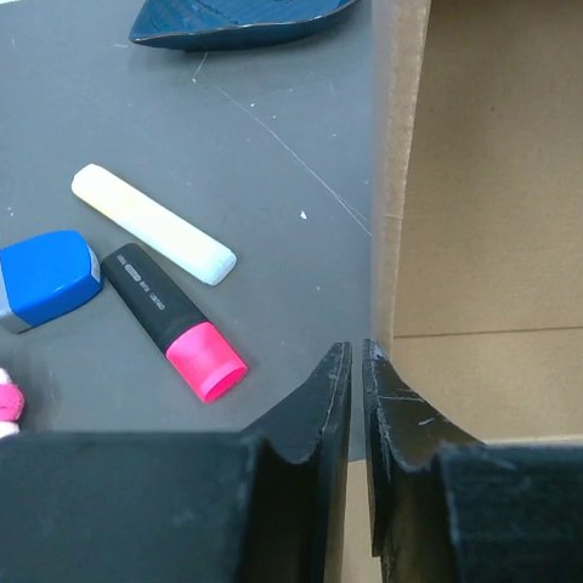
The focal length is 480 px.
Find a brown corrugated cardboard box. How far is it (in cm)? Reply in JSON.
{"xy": [555, 237], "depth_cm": 19.3}
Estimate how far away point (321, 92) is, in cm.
34.0
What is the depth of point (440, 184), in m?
0.176
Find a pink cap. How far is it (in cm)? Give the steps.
Pixel: (202, 355)
Opposite edges: (184, 334), (228, 389)
Span in pixels = sqrt((228 - 184)^2 + (389 - 334)^2) = 70 px
Real span: about 3.4 cm
Distance = focal length * real span / span in pixels = 480 * 3.4 / 70 = 23.3 cm
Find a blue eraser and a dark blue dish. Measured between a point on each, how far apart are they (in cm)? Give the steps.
Blue eraser: pixel (39, 278), depth: about 24.4 cm
Dark blue dish: pixel (182, 24), depth: about 35.2 cm
Difference in the image plane: about 19.6 cm
Depth difference = 35.2 - 24.4 = 10.8 cm
Straight-line distance = sqrt(difference in the image plane^2 + depth difference^2) = sqrt(19.6^2 + 10.8^2) = 22.4 cm
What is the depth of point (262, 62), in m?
0.358
